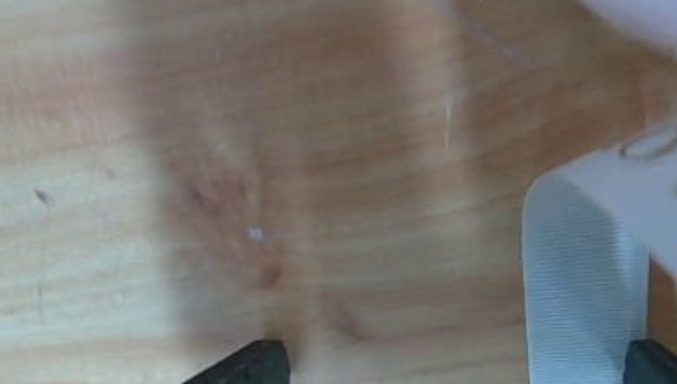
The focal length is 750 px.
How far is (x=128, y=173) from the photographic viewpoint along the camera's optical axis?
0.457 ft

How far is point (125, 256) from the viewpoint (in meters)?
0.147

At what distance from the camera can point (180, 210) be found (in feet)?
0.462

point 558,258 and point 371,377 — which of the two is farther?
point 371,377

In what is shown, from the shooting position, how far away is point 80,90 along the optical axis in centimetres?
13.4

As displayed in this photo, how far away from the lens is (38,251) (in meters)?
0.149

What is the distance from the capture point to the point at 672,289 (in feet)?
0.438

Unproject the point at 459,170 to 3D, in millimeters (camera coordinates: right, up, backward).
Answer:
(21, 4, -130)

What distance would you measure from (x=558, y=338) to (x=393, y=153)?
0.158ft

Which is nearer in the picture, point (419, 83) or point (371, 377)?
point (419, 83)

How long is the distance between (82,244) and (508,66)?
0.277 feet

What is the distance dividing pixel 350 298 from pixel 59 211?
0.180ft

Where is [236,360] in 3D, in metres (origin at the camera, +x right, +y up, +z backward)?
(-0.017, -0.029, -0.128)

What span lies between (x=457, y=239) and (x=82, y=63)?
2.74 inches

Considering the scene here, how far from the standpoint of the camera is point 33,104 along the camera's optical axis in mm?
136

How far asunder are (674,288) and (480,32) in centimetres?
6.1

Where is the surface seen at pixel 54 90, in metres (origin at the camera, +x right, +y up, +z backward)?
(-0.046, 0.016, -0.134)

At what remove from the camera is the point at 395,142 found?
0.130 m

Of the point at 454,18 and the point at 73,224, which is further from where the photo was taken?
the point at 73,224

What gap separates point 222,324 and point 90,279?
0.085 ft

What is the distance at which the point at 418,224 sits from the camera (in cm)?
13.6
